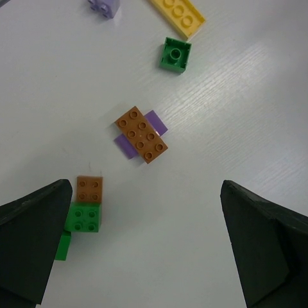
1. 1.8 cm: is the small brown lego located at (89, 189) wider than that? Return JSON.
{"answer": true}
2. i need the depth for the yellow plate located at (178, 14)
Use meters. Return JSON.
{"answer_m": 0.300}
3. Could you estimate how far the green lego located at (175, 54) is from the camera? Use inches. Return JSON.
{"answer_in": 11.9}
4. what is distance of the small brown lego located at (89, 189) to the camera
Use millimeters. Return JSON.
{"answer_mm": 315}
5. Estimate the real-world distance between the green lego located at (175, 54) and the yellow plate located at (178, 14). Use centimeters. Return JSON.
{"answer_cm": 4.8}
